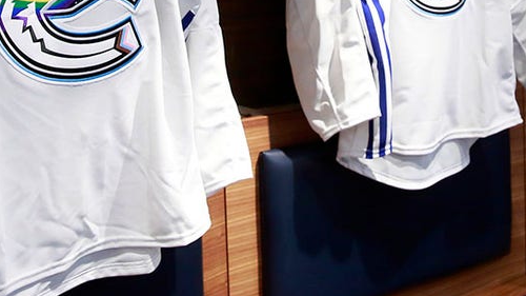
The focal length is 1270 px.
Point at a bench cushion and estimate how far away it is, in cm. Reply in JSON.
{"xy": [370, 229], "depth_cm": 226.4}
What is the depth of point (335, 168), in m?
2.216
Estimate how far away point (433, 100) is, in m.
2.205
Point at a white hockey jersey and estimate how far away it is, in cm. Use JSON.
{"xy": [23, 28], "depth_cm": 175.5}
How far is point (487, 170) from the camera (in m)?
2.453
